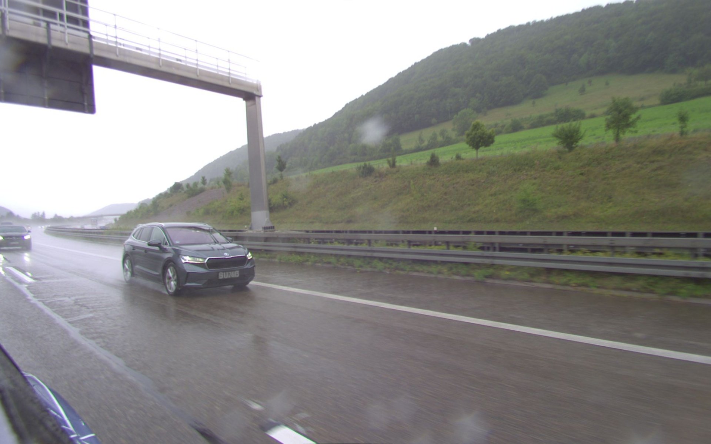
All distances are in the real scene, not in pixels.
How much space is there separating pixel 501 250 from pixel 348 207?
39130mm

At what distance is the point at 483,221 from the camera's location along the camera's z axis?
33.1 metres

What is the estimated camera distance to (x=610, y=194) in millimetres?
30037

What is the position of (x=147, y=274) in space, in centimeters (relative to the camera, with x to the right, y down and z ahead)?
(-523, 136, 957)

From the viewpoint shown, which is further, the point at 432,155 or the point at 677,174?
the point at 432,155

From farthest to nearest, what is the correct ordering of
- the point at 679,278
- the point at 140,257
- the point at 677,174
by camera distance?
1. the point at 677,174
2. the point at 140,257
3. the point at 679,278

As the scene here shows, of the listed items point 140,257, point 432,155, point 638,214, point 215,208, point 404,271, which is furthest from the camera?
point 215,208

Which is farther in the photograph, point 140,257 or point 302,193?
point 302,193

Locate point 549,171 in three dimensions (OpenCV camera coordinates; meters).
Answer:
(20.00, -4.78, 37.06)

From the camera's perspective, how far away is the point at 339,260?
13279 mm

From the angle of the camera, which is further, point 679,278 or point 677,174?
point 677,174

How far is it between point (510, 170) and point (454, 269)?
3406 centimetres

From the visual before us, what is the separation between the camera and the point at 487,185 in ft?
131

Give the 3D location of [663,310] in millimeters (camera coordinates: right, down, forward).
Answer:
(6098, 1697, 7196)

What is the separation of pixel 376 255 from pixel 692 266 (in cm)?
754

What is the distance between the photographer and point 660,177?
29718 mm

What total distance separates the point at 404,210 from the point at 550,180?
14.5 m

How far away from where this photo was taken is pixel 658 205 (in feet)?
84.3

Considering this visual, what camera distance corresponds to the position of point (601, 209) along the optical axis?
2837 cm

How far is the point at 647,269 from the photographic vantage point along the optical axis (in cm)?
744

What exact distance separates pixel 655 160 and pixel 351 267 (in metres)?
33.2

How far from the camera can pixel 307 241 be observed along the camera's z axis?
15059mm

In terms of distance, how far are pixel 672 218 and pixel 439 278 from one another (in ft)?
77.3
